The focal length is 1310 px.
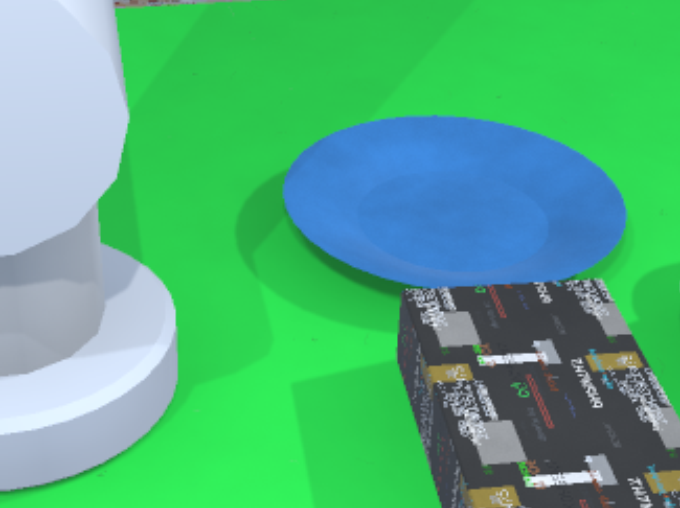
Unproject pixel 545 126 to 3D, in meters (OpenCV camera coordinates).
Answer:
(0.122, -0.076, 0.772)

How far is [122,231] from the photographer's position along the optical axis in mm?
657

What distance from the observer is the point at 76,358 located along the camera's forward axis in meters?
0.513

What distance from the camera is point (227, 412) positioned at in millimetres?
543

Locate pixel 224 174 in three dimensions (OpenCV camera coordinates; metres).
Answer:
(-0.061, -0.043, 0.708)

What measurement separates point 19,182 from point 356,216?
10.03 inches

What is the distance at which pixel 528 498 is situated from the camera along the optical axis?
450 mm

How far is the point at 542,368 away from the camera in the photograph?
0.512 metres

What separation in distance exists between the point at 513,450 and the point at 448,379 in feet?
0.150

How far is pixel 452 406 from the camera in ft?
1.612

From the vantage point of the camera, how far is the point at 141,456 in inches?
20.43

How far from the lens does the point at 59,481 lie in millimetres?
506
